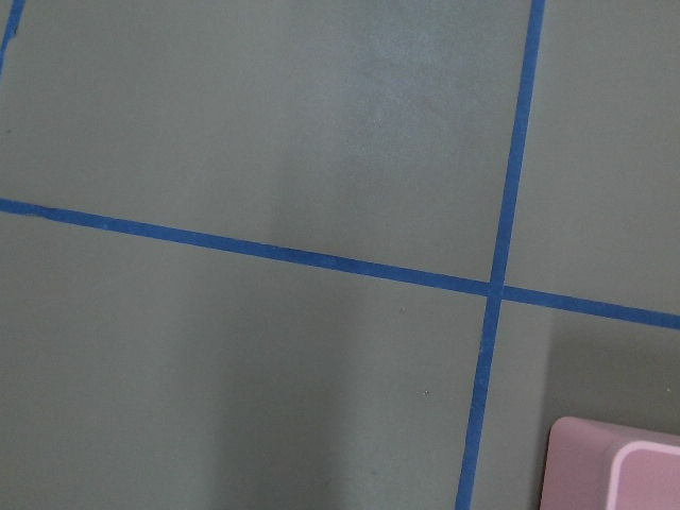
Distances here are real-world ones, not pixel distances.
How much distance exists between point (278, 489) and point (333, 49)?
317 millimetres

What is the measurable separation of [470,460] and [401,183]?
0.20 m

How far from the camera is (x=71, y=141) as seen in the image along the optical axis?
366 mm

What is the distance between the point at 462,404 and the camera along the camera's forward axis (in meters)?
0.34

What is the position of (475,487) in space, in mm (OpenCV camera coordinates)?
(91, 158, 332)

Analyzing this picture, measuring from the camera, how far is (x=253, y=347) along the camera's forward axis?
347 millimetres

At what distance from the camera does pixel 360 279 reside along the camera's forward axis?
34.9cm

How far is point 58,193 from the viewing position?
0.36 m

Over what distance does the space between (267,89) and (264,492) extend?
0.29 meters

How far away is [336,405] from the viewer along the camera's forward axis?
0.34 m

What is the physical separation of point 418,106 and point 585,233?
15.0 cm

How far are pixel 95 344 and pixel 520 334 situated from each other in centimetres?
30.0

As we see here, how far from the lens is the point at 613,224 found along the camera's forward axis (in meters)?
0.35

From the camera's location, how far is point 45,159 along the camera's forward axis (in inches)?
14.39

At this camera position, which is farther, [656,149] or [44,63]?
[44,63]

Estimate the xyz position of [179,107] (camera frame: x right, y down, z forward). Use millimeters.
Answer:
(-121, -108, 366)

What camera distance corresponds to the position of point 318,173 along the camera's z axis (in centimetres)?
35.7

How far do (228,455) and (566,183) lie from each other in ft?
1.00

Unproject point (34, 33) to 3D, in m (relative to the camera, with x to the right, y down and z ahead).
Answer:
(-0.236, -0.169, 0.376)

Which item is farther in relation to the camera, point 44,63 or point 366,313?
point 44,63
